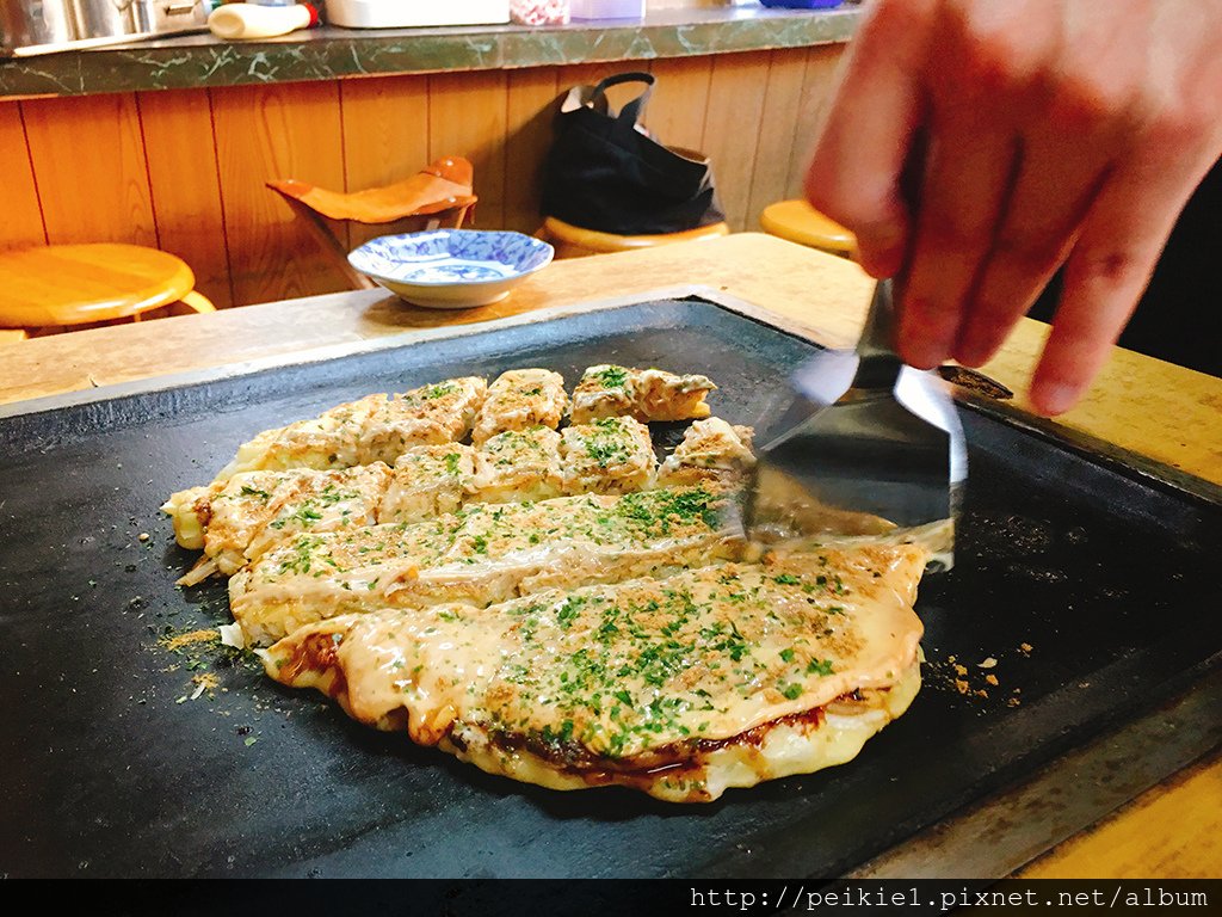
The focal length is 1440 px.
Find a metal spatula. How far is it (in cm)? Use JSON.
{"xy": [858, 444], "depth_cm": 54.8}
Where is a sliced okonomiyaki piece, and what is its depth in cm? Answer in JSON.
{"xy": [641, 672], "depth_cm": 51.6}
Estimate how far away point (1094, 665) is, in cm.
53.0
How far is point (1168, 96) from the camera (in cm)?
38.8
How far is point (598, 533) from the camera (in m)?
0.588
